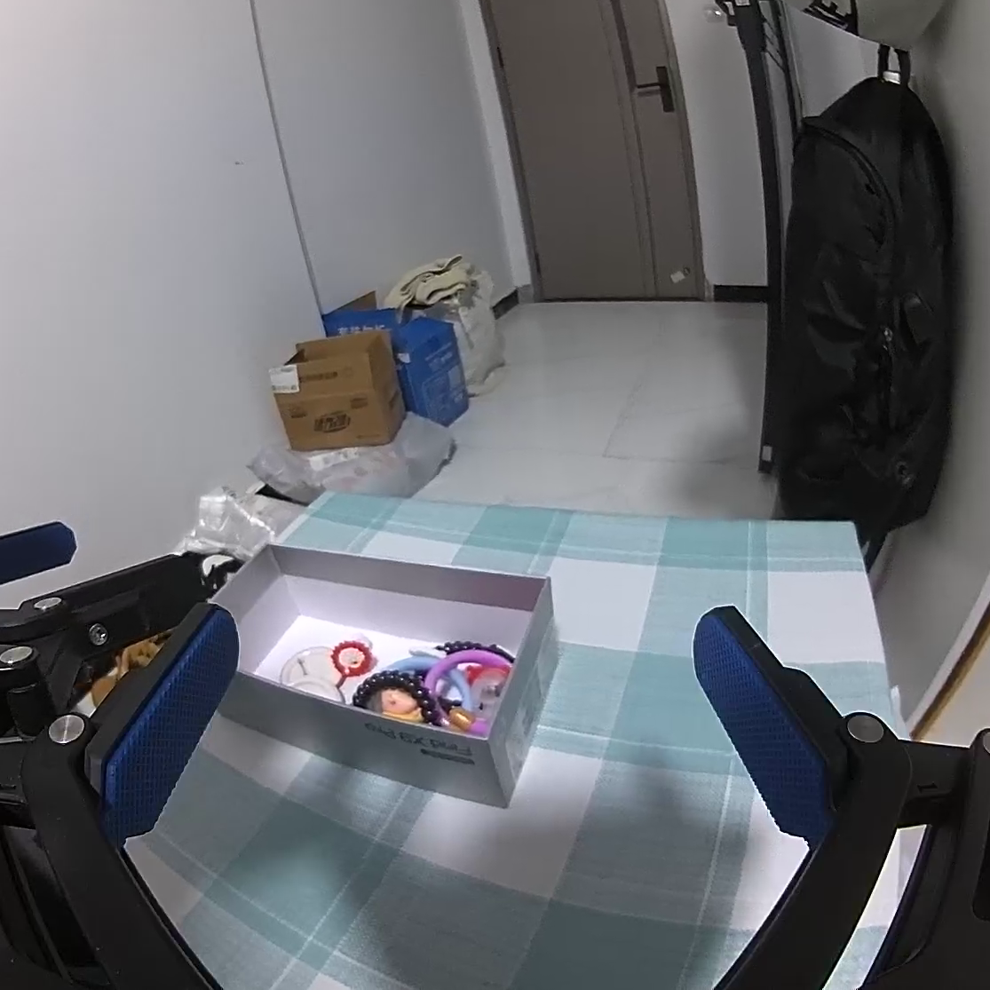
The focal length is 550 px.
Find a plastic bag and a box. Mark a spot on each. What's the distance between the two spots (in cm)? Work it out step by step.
Plastic bag: pixel (402, 466), depth ≈ 122.3 cm
Box: pixel (294, 598), depth ≈ 34.1 cm
Difference across the image ≈ 7.1 cm
Depth difference = 122.3 − 34.1 = 88.2 cm
Straight-line distance = √(difference across the image² + depth difference²) = √(7.1² + 88.2²) = 88.5 cm
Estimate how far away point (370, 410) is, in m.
1.21
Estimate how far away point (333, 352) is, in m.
1.27
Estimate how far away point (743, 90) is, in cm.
170.7
